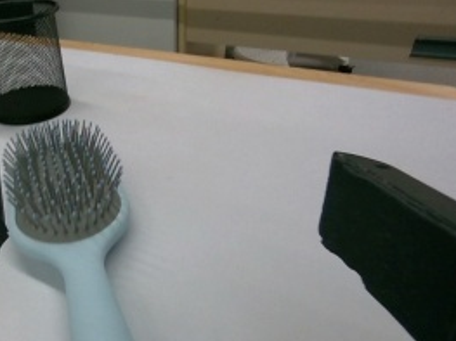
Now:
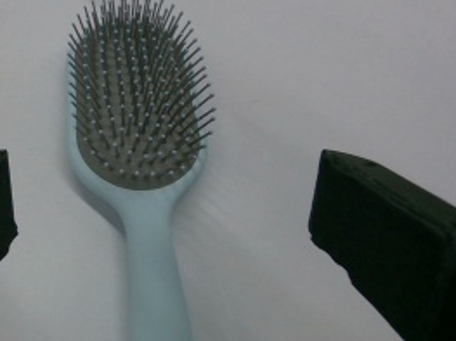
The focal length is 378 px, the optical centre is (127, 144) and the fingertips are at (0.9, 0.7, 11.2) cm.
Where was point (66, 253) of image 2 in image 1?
[12, 319]
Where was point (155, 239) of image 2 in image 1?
[89, 275]
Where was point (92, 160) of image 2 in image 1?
[29, 228]
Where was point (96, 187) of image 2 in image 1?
[34, 251]
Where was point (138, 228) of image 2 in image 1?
[75, 271]
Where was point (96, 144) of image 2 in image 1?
[31, 216]
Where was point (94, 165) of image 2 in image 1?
[31, 231]
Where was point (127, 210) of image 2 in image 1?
[63, 260]
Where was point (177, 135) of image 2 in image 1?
[100, 198]
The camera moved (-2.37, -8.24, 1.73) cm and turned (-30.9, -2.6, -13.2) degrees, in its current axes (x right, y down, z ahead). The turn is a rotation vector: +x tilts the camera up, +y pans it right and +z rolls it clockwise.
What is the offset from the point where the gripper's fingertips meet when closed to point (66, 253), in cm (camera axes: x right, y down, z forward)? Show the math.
Same point in image 1: (12, 319)
Lens distortion: small
Without the rotation = (12, 319) rotated by (30.9, 2.6, 13.2) degrees = (27, 79)
Disparity in y = 79 - 253 = -174 px
Pixels from centre = 79 - 144 = -65 px
Depth = (focal length × move down - pixels from centre × move ahead) / disparity = (378 × (-8.24) - (-65) × 1.73) / (-174) = (-3114.72 - (-112.45)) / (-174) = -3002.27 / (-174) = 17.3 cm
Right of the camera = (x - centre x) × depth / focal length = (66 - 127) × 17.3 / 378 = -2.8 cm
Down from the camera = (y - centre y) × depth / focal length = (253 - 144) × 17.3 / 378 = 5.0 cm
Offset = (right, down, depth) - fingertips = (-2.8, 5.0, 17.3) - (0.9, 0.7, 11.2) = (-3.7, 4.3, 6.1) cm
Is that point where the fingertips would close? no
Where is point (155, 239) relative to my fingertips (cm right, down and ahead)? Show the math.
Same point in image 1: (89, 275)
Lens distortion: small
Without the rotation = (89, 275) rotated by (30.9, 2.6, 13.2) degrees = (103, 57)
Disparity in y = 57 - 239 = -182 px
Pixels from centre = 57 - 144 = -87 px
Depth = (focal length × move down - pixels from centre × move ahead) / disparity = (378 × (-8.24) - (-87) × 1.73) / (-182) = (-3114.72 - (-150.51)) / (-182) = -2964.21 / (-182) = 16.3 cm
Right of the camera = (x - centre x) × depth / focal length = (155 - 127) × 16.3 / 378 = 1.2 cm
Down from the camera = (y - centre y) × depth / focal length = (239 - 144) × 16.3 / 378 = 4.1 cm
Offset = (right, down, depth) - fingertips = (1.2, 4.1, 16.3) - (0.9, 0.7, 11.2) = (0.3, 3.4, 5.1) cm
Is that point where the fingertips would close? no
